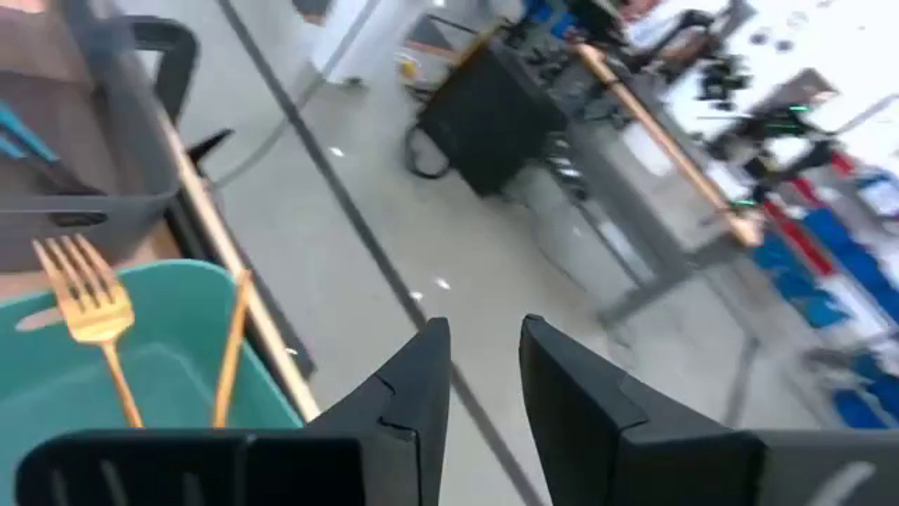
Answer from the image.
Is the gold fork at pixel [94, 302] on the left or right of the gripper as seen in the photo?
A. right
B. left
B.
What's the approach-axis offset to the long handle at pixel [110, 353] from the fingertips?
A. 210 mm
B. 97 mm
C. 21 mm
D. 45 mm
B.
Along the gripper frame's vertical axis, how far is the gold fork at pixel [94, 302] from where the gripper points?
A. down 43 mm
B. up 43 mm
A.
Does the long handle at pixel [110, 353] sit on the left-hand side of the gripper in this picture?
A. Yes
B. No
A.
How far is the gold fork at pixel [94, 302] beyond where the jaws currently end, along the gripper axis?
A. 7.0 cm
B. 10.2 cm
B.
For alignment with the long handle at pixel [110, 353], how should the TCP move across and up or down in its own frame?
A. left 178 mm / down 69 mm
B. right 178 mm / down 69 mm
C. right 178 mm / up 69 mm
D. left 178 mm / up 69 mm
A.
